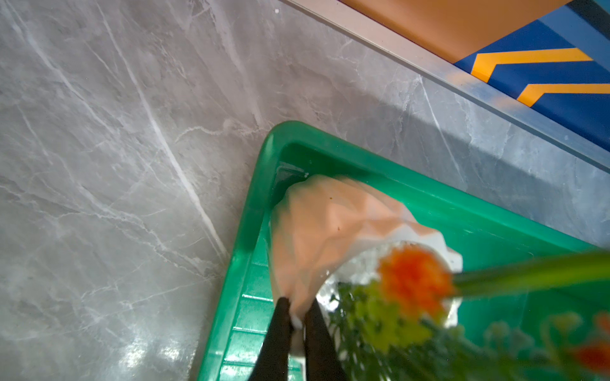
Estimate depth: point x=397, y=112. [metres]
approximately 0.206 metres
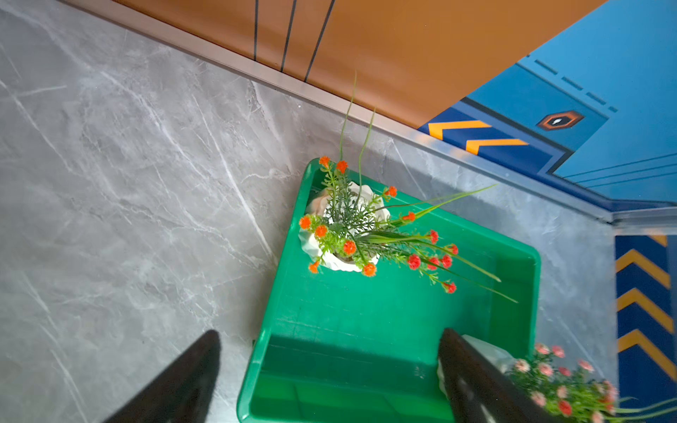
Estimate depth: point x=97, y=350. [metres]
approximately 0.230 metres
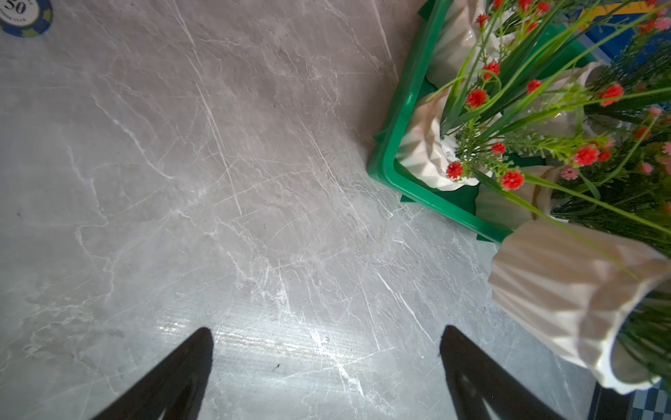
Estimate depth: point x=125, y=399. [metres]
approximately 0.060 metres
